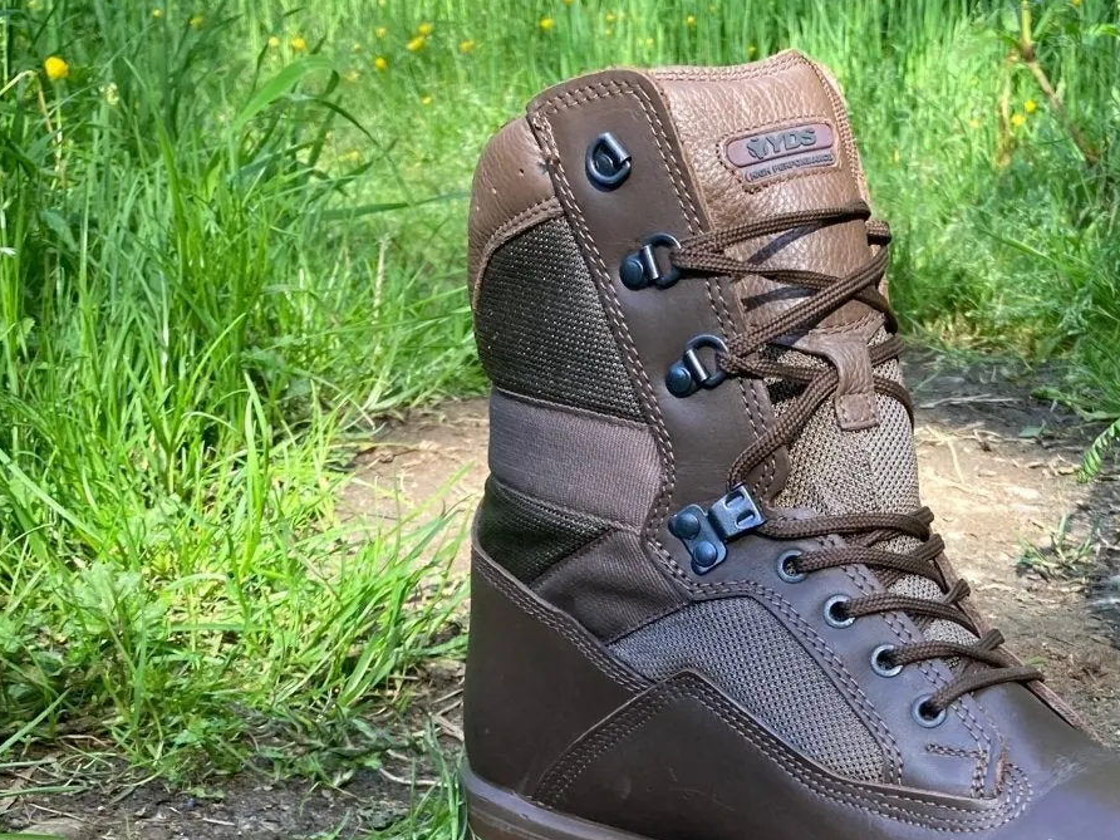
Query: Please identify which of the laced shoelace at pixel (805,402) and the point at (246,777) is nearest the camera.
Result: It's the laced shoelace at pixel (805,402).
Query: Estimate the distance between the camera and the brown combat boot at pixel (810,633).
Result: The camera is 24.3 in from the brown combat boot at pixel (810,633).
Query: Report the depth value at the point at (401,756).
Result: Its depth is about 29.9 in.
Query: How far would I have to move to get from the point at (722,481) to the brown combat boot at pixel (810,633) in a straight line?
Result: I get 2.0 in.
